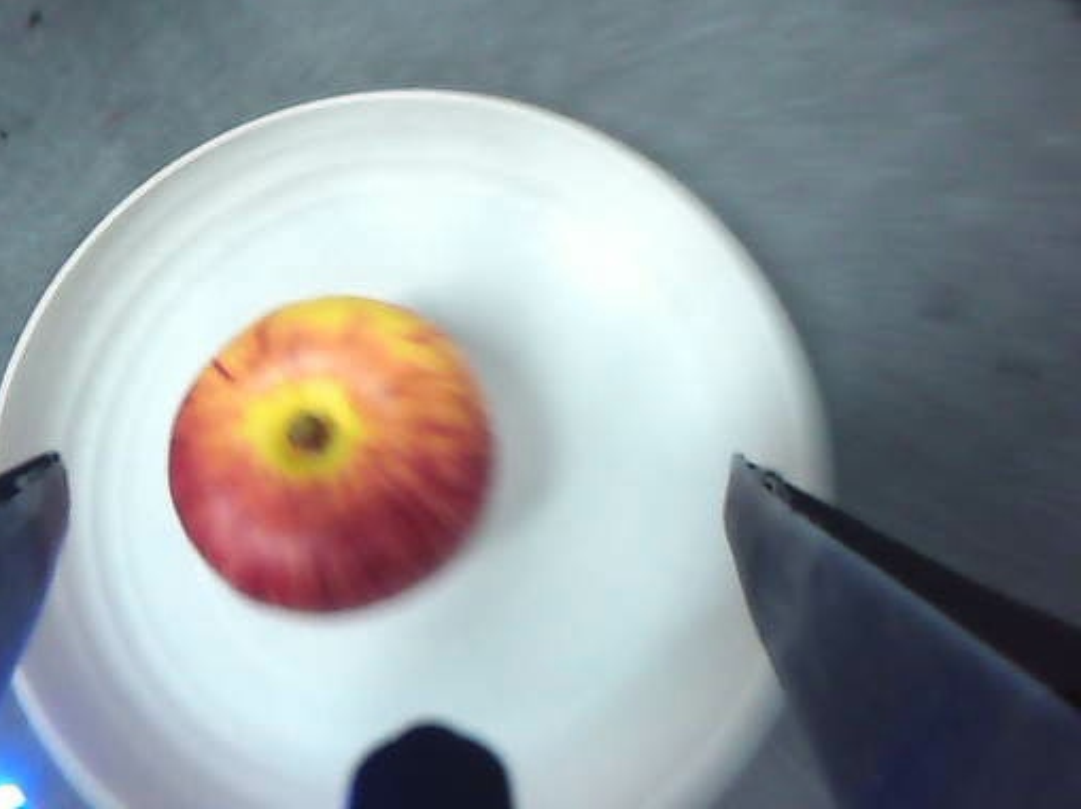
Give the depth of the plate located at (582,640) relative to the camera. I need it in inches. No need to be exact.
9in.

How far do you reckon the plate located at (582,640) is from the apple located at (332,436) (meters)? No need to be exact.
0.10m.

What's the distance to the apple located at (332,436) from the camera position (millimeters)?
189mm.

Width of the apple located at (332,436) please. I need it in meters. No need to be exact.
0.07m.

